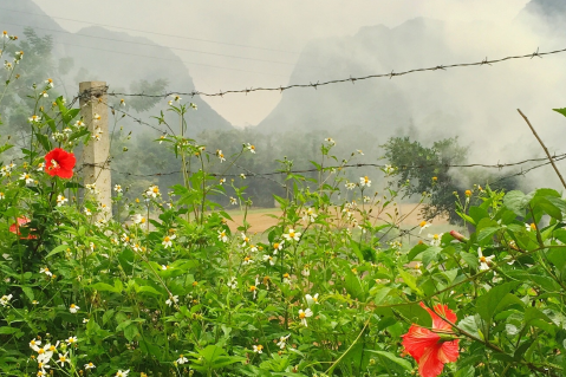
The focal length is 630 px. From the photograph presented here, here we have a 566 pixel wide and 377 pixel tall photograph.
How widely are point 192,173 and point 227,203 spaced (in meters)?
0.44

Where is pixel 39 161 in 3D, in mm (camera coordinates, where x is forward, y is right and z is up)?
(2270, -875, 96)

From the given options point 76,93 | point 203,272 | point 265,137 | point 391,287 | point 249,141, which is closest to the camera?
point 391,287

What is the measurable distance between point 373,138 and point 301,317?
9790mm

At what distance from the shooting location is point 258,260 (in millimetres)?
1904

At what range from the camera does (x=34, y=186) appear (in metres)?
2.25

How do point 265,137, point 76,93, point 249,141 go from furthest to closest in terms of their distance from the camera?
1. point 265,137
2. point 76,93
3. point 249,141

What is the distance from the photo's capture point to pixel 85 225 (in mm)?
2057

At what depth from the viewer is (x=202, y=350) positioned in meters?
1.25

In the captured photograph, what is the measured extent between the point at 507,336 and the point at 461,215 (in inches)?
10.2

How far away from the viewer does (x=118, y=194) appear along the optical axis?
267cm

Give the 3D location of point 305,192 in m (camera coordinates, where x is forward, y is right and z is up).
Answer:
(2.20, 0.08, -0.01)

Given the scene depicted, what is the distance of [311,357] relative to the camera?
57.3 inches

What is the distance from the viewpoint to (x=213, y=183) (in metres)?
2.27

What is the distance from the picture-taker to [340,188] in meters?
2.64

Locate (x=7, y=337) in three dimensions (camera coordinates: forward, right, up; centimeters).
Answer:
(189, -84, -45)

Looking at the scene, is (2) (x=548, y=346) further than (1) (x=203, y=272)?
No

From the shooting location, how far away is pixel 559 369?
88 cm

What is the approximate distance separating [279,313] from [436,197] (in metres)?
8.23

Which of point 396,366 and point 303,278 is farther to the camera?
point 303,278

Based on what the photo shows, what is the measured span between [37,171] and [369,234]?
1.23m

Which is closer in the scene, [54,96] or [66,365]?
[66,365]

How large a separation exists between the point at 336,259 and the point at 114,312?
641 mm
